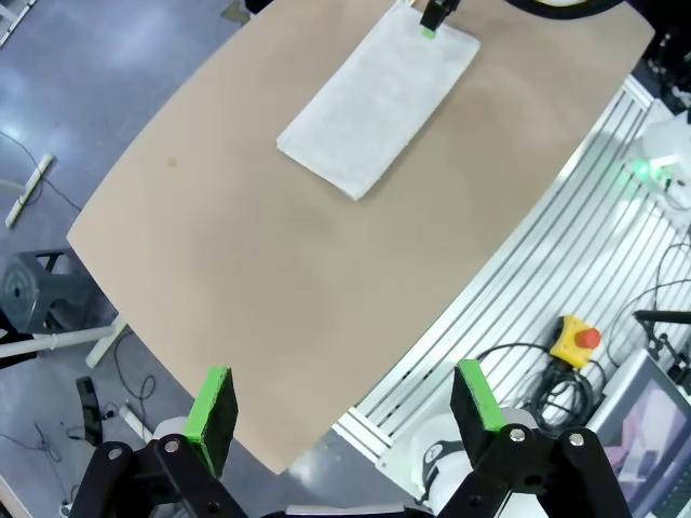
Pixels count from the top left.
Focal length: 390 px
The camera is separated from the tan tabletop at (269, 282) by 59.4 cm.
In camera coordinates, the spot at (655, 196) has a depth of 67.2 cm.
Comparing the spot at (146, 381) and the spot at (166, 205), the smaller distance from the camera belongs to the spot at (166, 205).
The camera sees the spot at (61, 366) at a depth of 158.2 cm.
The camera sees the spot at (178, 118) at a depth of 62.2 cm.
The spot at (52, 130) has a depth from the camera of 163.7 cm.
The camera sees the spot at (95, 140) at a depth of 160.3 cm.
